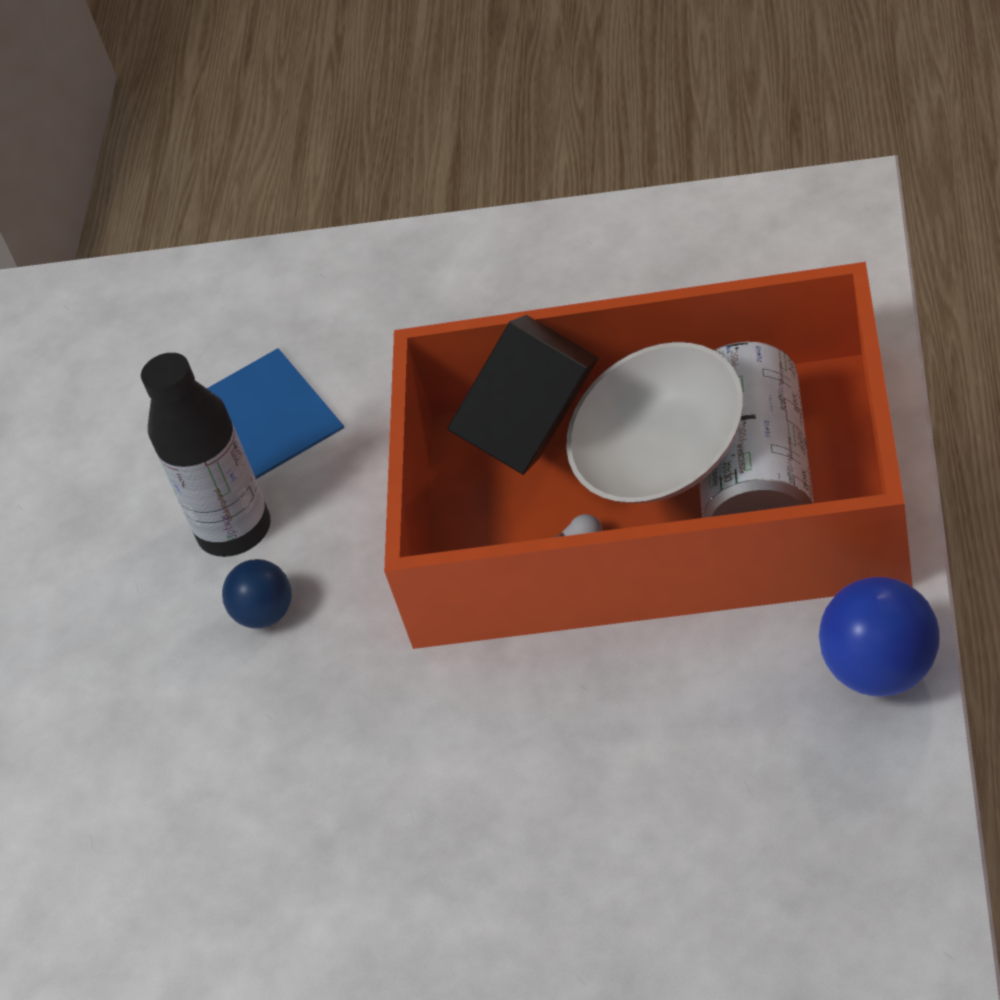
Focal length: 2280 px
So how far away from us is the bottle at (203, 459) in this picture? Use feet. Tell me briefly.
4.6 ft from the camera.
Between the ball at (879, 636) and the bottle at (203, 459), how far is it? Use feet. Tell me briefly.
The distance is about 1.4 ft.
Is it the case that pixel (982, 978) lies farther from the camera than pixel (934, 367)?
No
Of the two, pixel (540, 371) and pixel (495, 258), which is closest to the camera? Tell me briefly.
Pretty sure it's pixel (540, 371).
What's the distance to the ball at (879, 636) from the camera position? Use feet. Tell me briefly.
Around 4.1 ft.
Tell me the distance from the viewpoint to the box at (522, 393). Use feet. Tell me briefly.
Estimated at 4.4 ft.
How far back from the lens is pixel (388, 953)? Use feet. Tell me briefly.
About 4.1 ft from the camera.
